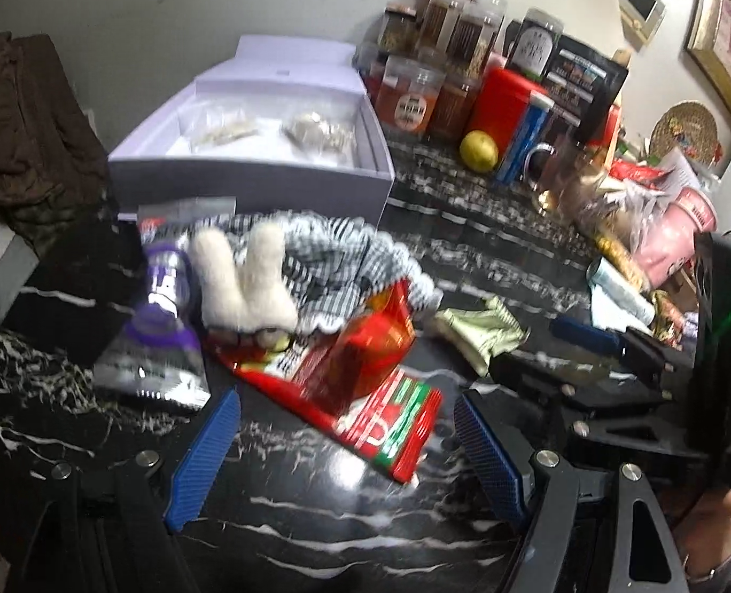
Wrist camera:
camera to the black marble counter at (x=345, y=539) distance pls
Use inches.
about 5.0 in
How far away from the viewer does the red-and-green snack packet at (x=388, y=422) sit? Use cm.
about 16.2 cm
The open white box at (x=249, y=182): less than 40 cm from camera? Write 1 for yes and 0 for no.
1
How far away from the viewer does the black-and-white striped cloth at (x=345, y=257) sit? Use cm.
about 17.0 cm
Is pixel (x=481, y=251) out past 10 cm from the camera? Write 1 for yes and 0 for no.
1
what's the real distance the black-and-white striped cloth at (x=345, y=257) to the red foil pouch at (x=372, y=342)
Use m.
about 0.054 m
